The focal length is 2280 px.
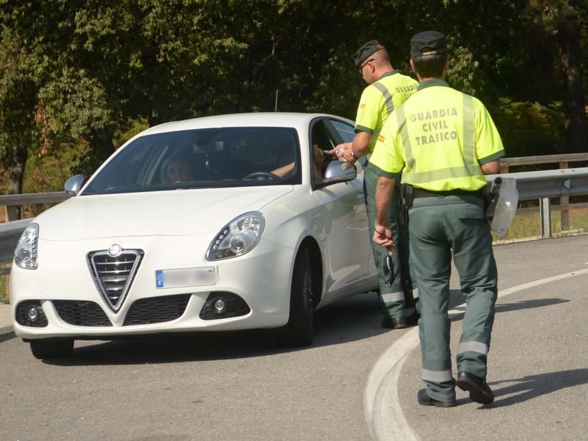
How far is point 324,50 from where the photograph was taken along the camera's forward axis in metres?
65.2

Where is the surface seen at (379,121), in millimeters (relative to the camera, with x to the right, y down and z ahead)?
(566, -656, 15043)

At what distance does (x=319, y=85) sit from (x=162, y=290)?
49110 mm

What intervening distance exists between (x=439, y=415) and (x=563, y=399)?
782 mm

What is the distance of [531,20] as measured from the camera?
60157mm

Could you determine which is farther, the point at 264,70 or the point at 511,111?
the point at 511,111

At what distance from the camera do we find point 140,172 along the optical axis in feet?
52.8

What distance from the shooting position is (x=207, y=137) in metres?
16.2

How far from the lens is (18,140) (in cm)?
6067

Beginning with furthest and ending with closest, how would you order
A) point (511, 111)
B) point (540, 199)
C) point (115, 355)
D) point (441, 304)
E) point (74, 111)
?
point (511, 111) → point (74, 111) → point (540, 199) → point (115, 355) → point (441, 304)

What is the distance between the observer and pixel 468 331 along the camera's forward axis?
10.6m

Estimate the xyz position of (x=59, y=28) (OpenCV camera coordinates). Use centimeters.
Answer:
(-583, -477, 5665)

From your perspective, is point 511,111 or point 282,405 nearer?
point 282,405

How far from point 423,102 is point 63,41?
155ft

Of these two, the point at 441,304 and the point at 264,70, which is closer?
the point at 441,304

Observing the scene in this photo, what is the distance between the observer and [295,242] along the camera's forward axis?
46.2 feet

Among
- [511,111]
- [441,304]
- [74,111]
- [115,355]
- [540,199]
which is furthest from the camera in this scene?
[511,111]

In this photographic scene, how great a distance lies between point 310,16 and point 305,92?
5.94 metres

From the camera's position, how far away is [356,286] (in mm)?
16342

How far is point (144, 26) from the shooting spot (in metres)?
55.1

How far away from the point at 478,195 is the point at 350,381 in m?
1.87

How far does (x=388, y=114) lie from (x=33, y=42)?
4356 cm

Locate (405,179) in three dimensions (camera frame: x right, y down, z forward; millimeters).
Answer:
(531, -193, 10854)
